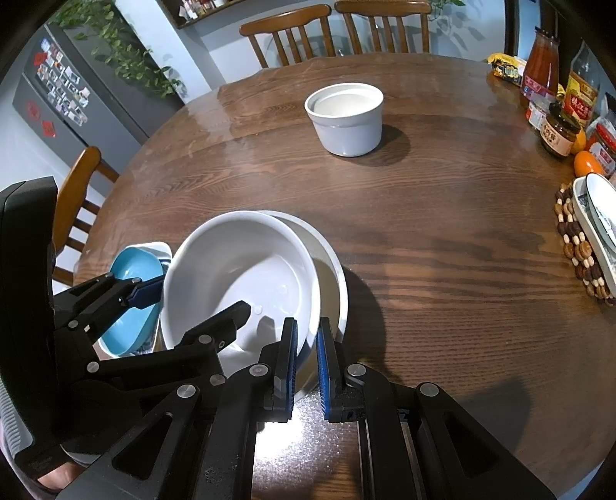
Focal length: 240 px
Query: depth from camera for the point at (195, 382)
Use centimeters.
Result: 7.4 cm or so.
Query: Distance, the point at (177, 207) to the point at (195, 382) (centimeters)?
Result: Best guess: 29.2 cm.
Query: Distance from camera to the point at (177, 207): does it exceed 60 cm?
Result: no
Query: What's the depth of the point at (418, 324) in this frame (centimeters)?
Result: It's roughly 16.0 cm from the lens.
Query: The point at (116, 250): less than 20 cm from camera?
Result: no
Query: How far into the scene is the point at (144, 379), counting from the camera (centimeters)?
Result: About 8.0 cm.
